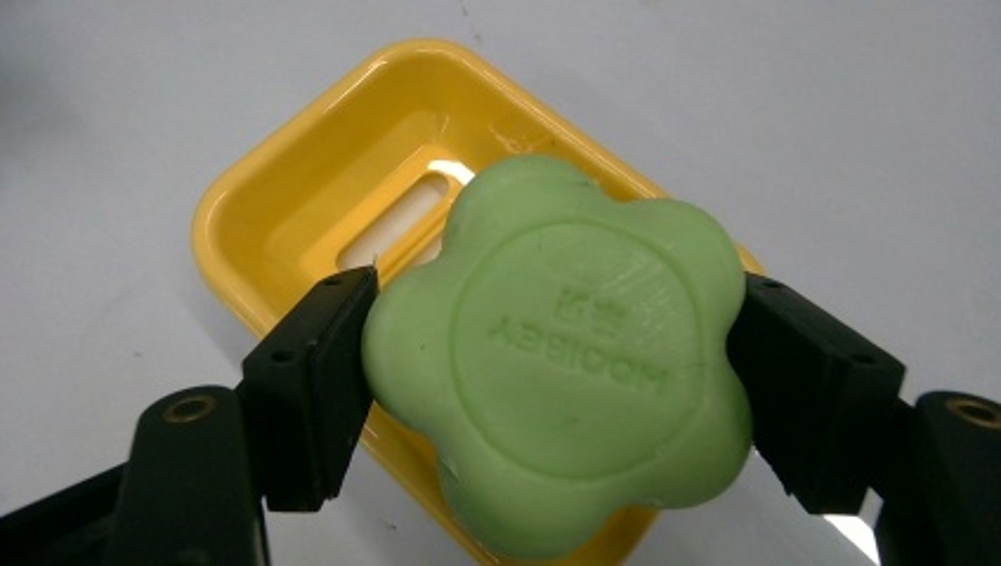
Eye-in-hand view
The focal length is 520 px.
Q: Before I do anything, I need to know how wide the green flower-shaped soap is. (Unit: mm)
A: 59mm.
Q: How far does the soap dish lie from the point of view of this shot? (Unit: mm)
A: 156mm.
